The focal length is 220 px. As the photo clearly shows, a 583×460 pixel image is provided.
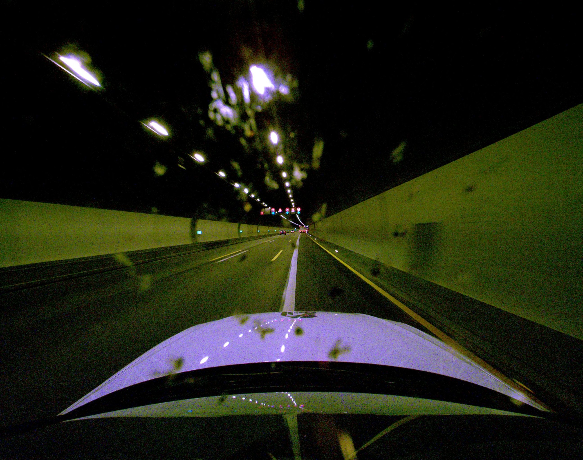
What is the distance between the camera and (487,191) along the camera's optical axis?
14.1 feet

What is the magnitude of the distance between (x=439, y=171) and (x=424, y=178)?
708 mm

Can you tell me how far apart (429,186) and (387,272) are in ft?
9.40

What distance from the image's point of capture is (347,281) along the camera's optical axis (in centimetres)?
641

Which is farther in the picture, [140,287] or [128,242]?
[128,242]

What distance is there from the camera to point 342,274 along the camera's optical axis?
736 centimetres

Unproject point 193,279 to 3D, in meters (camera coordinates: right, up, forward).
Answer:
(-3.11, -1.54, 6.66)

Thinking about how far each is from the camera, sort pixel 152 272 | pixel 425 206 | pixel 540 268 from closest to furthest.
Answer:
pixel 540 268 < pixel 425 206 < pixel 152 272

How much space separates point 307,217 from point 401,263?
196ft

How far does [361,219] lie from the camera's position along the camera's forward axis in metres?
13.1

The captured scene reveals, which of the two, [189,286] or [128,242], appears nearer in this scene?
[189,286]

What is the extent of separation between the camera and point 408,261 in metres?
7.11

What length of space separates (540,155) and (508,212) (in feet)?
3.28

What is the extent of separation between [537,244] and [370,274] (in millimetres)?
4022

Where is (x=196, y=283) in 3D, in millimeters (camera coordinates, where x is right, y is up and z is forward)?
(-2772, -1516, 6113)

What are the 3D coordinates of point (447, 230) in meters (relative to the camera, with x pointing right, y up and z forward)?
(3.81, -0.03, 5.45)

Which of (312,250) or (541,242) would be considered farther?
(312,250)

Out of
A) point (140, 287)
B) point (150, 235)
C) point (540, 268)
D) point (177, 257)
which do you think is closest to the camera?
point (540, 268)

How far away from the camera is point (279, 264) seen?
31.3 feet

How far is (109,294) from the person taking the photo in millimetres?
5098

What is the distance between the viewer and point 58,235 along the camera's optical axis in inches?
464

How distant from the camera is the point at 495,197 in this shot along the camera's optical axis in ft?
13.6

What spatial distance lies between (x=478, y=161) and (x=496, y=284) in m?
2.39
